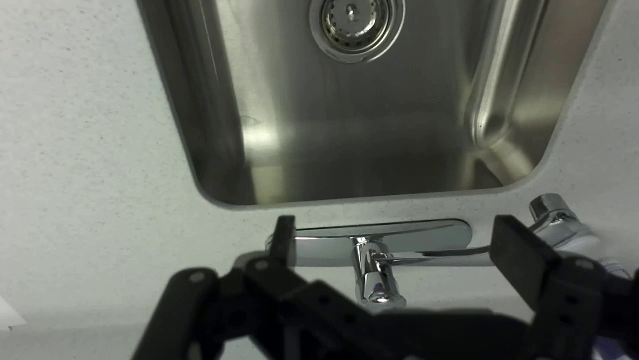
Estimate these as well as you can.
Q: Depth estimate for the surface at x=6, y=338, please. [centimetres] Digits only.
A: 55.0
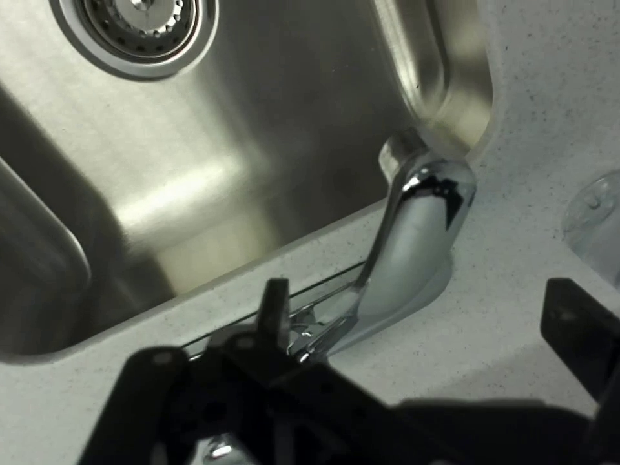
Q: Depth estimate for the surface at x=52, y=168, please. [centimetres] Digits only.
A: 41.9
